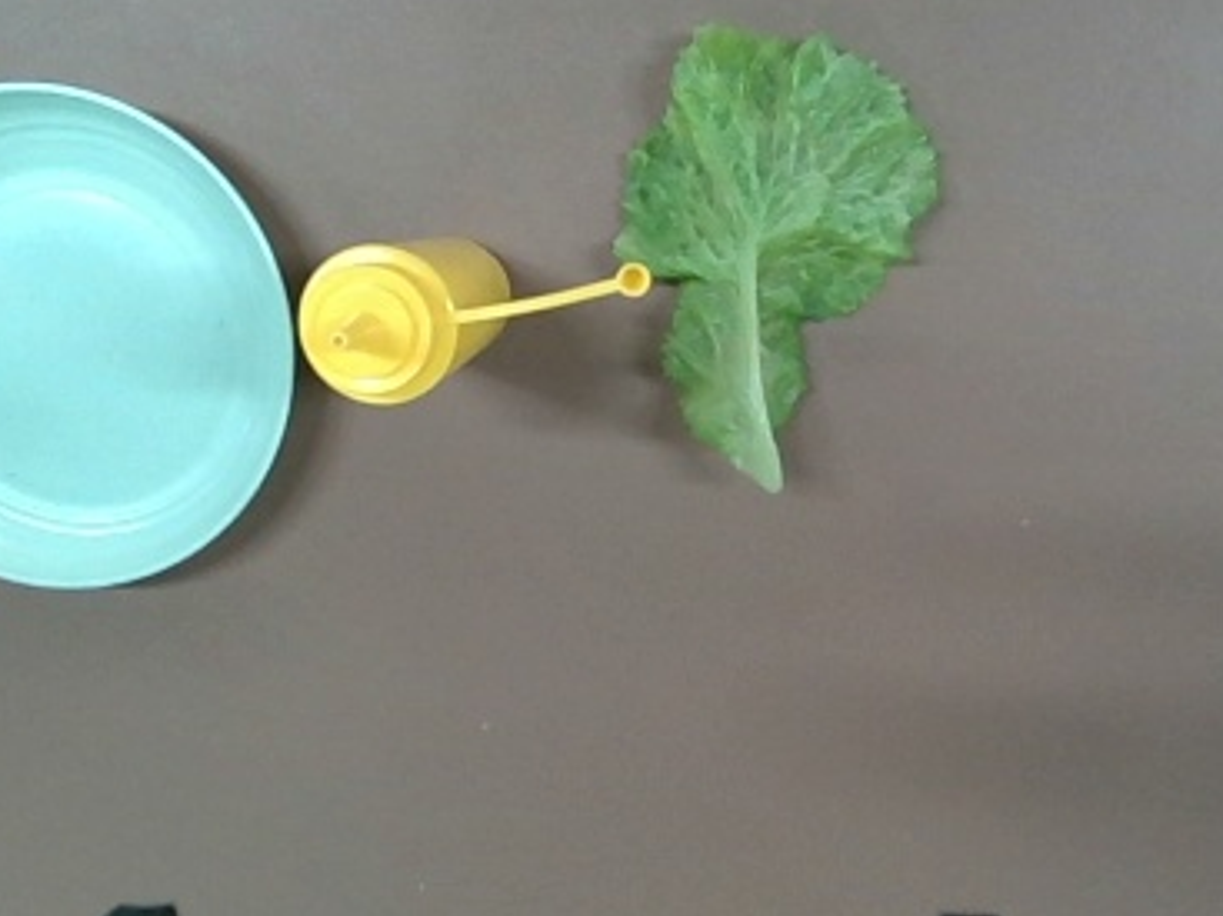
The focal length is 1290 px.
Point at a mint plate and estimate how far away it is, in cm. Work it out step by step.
Pixel: (44, 331)
Edges: (46, 84), (46, 587)
Span in the image = 587 - 84 = 503 px
True span ≈ 19.9 cm
Distance from the camera = focal length · true span / span in the image = 1290 · 19.9 / 503 = 51.0 cm
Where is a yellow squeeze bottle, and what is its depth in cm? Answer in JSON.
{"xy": [391, 318], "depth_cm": 37.1}
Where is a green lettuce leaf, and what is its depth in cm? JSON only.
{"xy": [774, 218], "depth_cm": 48.9}
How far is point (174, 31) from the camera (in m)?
0.503
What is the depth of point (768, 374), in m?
0.506
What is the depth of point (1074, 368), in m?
0.517
